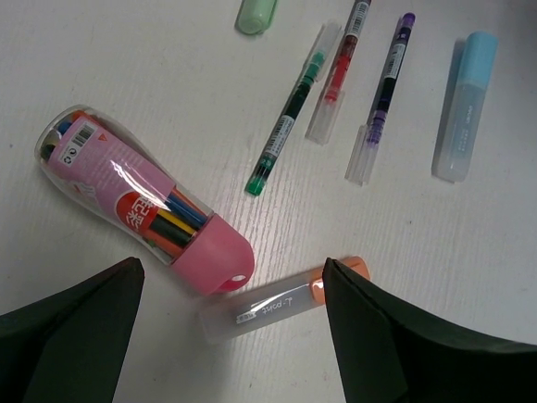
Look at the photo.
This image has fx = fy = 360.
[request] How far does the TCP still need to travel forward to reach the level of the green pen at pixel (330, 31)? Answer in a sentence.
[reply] Only counting the approach direction, the green pen at pixel (330, 31) is forward of the fingertip plane by 19.4cm.
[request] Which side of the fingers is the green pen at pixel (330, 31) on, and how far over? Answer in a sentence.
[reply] To line the gripper up with the green pen at pixel (330, 31), it needs to move 6.6cm right.
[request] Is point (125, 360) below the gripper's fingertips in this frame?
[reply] Yes.
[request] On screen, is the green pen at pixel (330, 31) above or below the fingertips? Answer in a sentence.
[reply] In the image, the green pen at pixel (330, 31) is above the fingertips.
